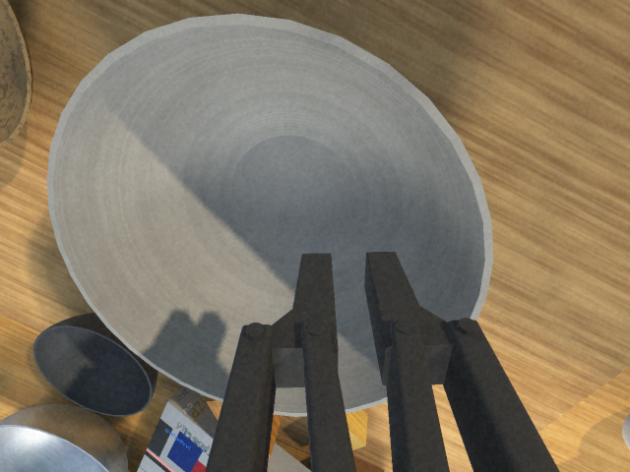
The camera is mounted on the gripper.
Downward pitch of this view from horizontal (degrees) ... 60
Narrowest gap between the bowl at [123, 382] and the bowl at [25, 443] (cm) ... 5.2
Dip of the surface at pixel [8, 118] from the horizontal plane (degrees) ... 42
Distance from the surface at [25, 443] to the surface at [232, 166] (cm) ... 40.9
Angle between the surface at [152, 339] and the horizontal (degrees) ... 82
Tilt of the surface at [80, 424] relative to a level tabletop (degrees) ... 64
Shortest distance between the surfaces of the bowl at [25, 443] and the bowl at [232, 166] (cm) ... 20.6
